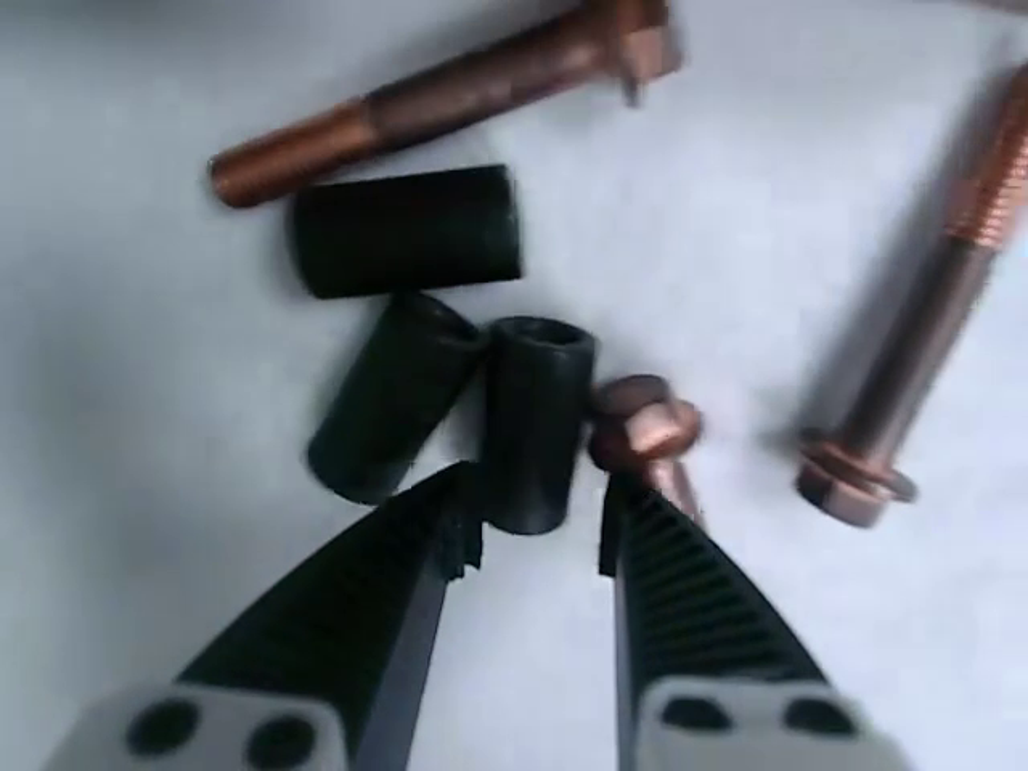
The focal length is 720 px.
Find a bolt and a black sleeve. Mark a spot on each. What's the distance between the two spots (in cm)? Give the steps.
Bolt: pixel (444, 100), depth ≈ 11.7 cm
Black sleeve: pixel (535, 408), depth ≈ 13.2 cm
Difference in the image plane ≈ 5.2 cm
Depth difference = 13.2 - 11.7 = 1.5 cm
Total distance = √(difference in the image plane² + depth difference²) = √(5.2² + 1.5²) = 5.4 cm
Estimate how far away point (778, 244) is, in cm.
12.7
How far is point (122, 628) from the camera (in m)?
0.167
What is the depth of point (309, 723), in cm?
7.5
